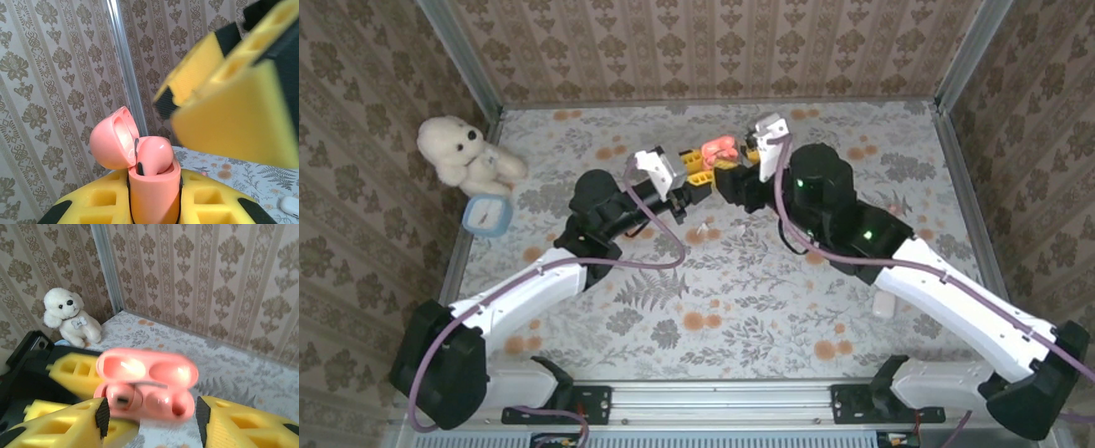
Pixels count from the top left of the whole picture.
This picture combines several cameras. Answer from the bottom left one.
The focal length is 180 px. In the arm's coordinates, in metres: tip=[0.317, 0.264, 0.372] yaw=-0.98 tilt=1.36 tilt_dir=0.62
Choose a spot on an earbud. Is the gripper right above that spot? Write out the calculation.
Earbud: pixel (122, 395)
Spot straight below the gripper: (157, 425)
Offset right in the picture ≈ -0.019 m
Offset up in the picture ≈ 0.010 m
Picture right, in the arm's axes = (cos(yaw), sin(yaw)) = (cos(-0.98), sin(-0.98)) = (0.557, -0.830)
Picture up, in the arm's axes = (-sin(yaw), cos(yaw)) = (0.830, 0.557)
Move = offset right × picture right + offset up × picture up = -0.019 × (0.557, -0.830) + 0.010 × (0.830, 0.557) = (-0.002, 0.021) m
New position = tip + move = (0.317, 0.264) + (-0.002, 0.021) = (0.315, 0.285) m
Length of the move = √((-0.002)² + 0.021²) = 0.021 m
Lined up (within 0.02 m)? 0.021 ≥ 0.02, so no
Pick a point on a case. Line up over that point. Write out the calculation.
Case: pixel (145, 382)
Spot straight below the gripper: (157, 425)
Offset right in the picture ≈ -0.005 m
Offset up in the picture ≈ 0.018 m
Picture right, in the arm's axes = (cos(yaw), sin(yaw)) = (cos(-0.98), sin(-0.98)) = (0.557, -0.830)
Picture up, in the arm's axes = (-sin(yaw), cos(yaw)) = (0.830, 0.557)
Move = offset right × picture right + offset up × picture up = -0.005 × (0.557, -0.830) + 0.018 × (0.830, 0.557) = (0.012, 0.014) m
New position = tip + move = (0.317, 0.264) + (0.012, 0.014) = (0.329, 0.278) m
Length of the move = √(0.012² + 0.014²) = 0.018 m
Lined up before moving (within 0.02 m)? 0.018 < 0.02, so yes
